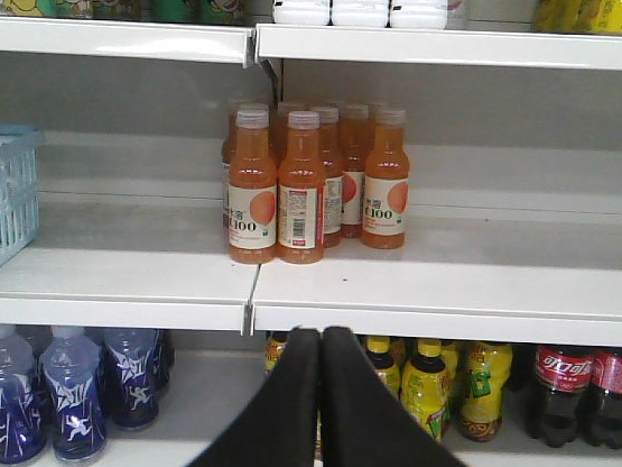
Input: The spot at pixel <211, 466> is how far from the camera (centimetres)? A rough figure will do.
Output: 7 cm
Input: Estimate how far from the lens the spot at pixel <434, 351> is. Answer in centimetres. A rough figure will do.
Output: 74 cm
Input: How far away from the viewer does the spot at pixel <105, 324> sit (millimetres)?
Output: 641 mm
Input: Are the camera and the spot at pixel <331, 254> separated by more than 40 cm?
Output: Yes
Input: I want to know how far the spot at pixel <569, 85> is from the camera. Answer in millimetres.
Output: 878 mm
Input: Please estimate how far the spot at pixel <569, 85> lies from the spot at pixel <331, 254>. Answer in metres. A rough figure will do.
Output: 0.48 m
